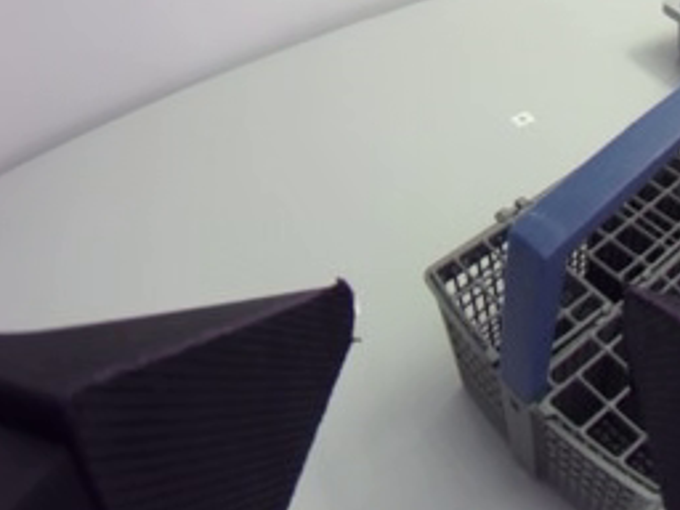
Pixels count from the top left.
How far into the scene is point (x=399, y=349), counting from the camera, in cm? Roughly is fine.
40 cm.
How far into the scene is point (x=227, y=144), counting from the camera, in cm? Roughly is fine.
58 cm.
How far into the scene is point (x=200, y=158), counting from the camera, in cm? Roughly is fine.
58 cm.
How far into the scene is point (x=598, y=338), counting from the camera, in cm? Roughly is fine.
23 cm.
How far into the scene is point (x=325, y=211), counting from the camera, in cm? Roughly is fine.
49 cm.
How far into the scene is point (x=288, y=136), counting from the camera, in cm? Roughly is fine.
57 cm.
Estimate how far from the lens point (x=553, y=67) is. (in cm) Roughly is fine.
54 cm.
